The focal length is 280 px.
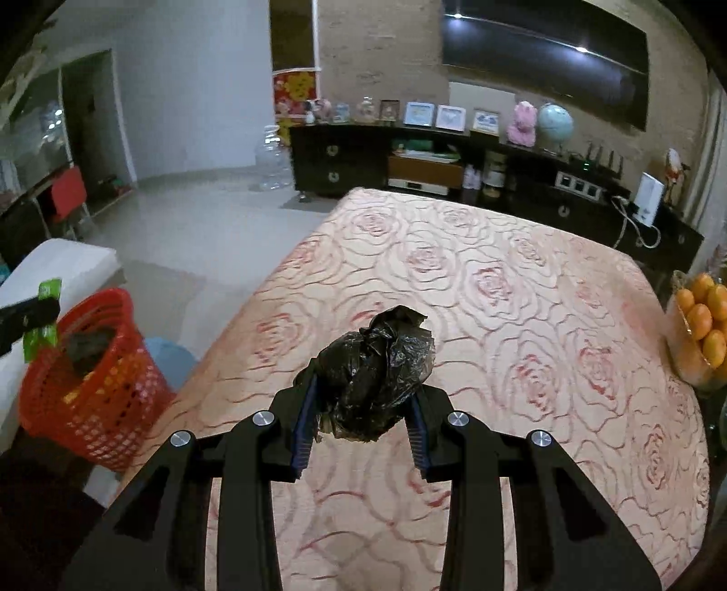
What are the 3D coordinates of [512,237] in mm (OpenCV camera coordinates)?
(257, -104, 419)

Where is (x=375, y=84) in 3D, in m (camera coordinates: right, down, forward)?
(0.081, -1.245, 1.277)

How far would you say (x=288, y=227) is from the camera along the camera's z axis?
127.1 cm

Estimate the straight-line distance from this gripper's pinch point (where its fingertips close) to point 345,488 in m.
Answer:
0.10

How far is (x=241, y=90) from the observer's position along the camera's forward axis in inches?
58.40

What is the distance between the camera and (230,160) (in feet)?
6.34

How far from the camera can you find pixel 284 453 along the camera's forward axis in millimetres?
65

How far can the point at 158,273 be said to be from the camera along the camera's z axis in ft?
3.48

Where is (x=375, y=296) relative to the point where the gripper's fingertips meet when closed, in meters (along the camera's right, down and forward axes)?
(0.015, -0.039, 0.183)

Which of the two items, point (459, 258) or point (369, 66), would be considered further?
point (369, 66)

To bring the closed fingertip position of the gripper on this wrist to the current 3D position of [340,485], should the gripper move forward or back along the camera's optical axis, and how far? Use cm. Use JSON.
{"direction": "forward", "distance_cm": 3.7}

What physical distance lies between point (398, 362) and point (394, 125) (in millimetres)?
1301

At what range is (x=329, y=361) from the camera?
10.6 cm

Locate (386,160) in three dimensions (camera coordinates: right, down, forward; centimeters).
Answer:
(12.0, -65.4, 121.0)

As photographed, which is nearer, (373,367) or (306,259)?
(373,367)

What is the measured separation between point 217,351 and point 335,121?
133.4 cm

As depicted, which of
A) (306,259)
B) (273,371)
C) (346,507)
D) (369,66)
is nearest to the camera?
(346,507)

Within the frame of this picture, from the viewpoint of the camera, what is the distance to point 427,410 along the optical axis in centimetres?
8.3

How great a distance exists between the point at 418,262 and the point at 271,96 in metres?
1.87

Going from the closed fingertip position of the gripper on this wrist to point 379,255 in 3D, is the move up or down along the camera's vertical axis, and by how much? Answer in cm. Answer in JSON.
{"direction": "up", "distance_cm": 9.4}

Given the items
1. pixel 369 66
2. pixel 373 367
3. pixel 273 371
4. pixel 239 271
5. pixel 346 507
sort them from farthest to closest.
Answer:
pixel 369 66 → pixel 239 271 → pixel 273 371 → pixel 346 507 → pixel 373 367

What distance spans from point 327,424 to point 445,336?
19.1 cm

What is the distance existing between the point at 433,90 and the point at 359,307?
1.53 meters

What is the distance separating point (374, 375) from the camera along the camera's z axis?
0.10 metres

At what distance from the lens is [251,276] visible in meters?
1.00

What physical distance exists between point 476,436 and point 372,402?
39mm

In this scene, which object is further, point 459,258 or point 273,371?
point 459,258
